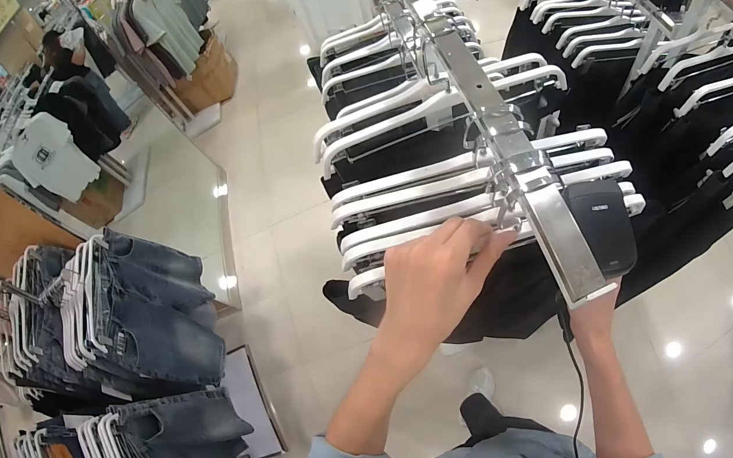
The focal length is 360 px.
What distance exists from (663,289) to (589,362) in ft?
4.689

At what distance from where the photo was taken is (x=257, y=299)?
2.010m

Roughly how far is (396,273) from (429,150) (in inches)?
11.78

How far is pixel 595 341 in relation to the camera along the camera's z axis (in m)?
0.303

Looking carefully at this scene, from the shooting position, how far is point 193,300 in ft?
4.319

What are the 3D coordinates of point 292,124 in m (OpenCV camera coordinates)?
(-0.522, -0.695, 2.348)

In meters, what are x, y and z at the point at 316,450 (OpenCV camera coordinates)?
(-0.074, 0.260, 0.371)

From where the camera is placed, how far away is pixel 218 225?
2067 mm

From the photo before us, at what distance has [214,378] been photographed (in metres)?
1.177

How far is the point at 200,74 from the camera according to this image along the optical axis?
7.195ft

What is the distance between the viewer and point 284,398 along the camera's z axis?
1749mm

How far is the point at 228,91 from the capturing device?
8.365ft

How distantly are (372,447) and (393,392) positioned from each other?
113 millimetres

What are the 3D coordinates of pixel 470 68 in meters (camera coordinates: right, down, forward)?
(0.087, -0.145, 0.291)

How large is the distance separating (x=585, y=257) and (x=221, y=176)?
7.626 ft

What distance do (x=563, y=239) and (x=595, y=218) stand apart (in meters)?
0.102

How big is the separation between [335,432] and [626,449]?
34.8cm

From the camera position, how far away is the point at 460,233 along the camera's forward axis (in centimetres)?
29.3
